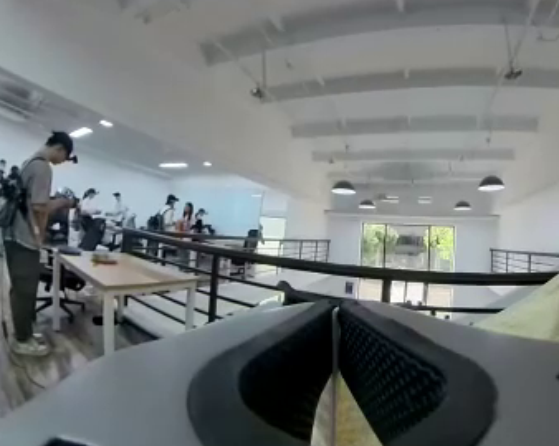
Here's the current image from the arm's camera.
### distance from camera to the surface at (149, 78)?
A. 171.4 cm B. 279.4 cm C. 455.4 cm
B

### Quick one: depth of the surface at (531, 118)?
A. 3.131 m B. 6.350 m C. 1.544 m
A

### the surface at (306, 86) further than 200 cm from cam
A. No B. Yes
B

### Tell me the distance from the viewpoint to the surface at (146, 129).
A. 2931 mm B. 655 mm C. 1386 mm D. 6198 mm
A

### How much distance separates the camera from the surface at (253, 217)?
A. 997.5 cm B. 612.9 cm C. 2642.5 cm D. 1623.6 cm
B

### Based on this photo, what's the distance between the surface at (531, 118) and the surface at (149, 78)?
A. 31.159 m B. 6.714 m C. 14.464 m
B

